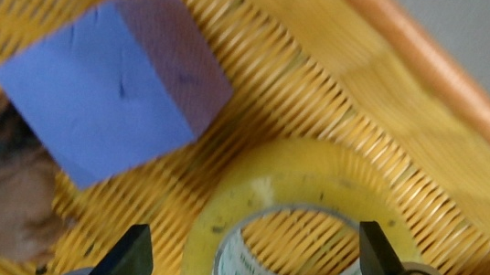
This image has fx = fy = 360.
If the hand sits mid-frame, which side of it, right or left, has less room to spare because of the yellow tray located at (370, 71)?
right
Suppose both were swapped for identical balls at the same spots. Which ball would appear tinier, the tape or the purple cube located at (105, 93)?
the tape
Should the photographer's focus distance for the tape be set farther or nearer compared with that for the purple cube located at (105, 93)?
farther
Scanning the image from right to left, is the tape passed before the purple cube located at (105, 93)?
yes
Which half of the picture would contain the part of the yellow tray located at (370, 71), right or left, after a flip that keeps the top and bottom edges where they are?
left
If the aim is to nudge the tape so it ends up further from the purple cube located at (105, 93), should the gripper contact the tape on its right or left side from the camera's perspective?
left
